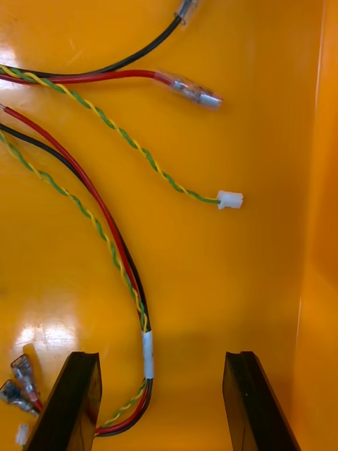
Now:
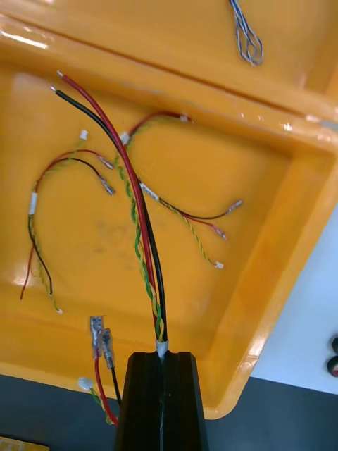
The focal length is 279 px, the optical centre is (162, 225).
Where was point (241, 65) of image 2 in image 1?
out of view
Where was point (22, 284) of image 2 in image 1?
out of view
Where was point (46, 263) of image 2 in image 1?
out of view
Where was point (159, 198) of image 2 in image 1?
out of view
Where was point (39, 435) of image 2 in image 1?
out of view
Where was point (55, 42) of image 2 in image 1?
out of view
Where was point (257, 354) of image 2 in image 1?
out of view
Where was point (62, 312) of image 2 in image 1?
out of view
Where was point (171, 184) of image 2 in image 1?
out of view
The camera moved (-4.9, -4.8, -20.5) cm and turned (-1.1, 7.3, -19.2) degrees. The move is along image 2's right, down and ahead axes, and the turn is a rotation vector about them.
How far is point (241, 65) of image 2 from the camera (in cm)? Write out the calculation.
Match in image 1: out of view, so can't triangulate
Depth by eye ≈ 25.0 cm
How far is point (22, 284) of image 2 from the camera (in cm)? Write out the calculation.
Match in image 1: out of view, so can't triangulate
Depth by eye ≈ 31.5 cm
